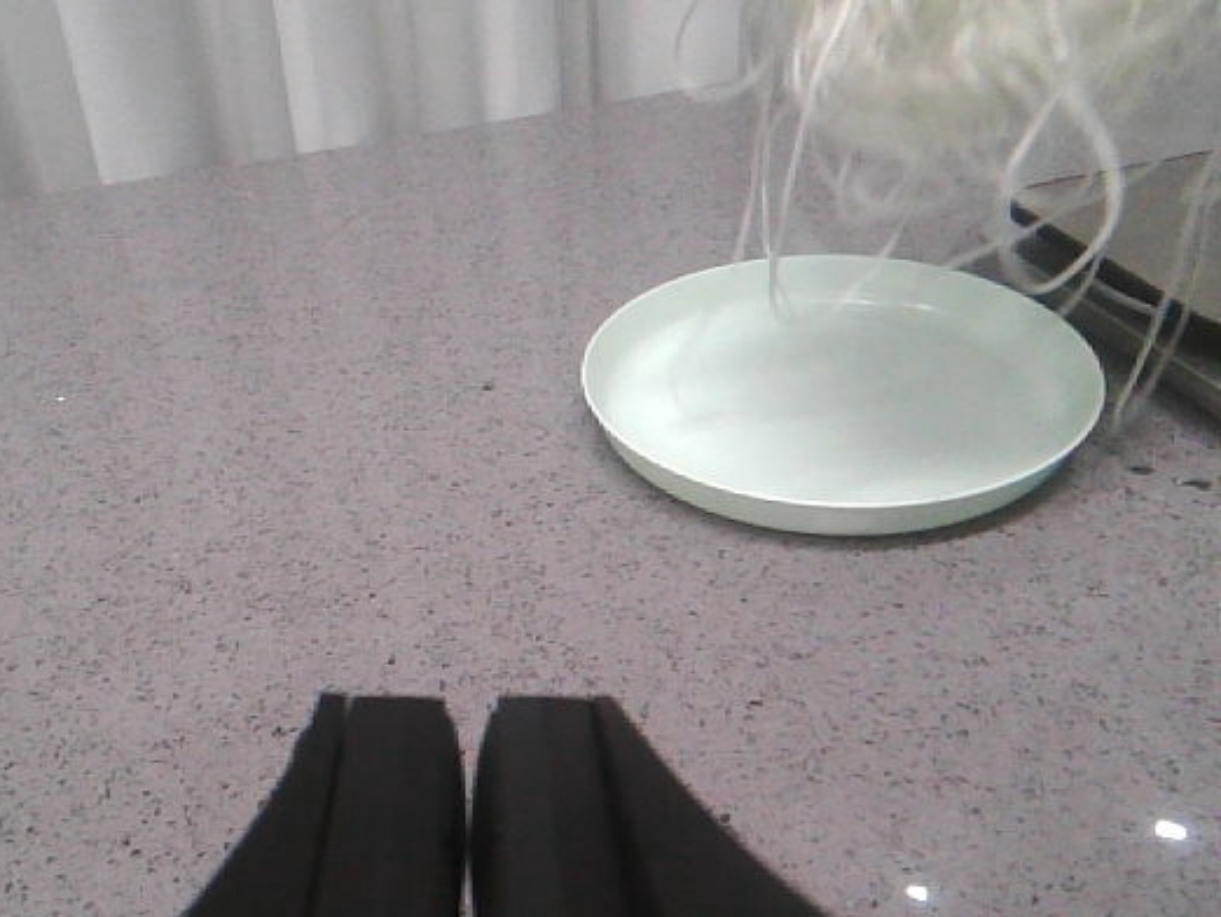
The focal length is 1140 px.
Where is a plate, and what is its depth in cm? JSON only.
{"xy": [890, 396], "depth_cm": 44.1}
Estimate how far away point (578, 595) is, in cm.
37.1
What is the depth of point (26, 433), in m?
0.494
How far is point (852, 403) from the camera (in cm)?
43.9
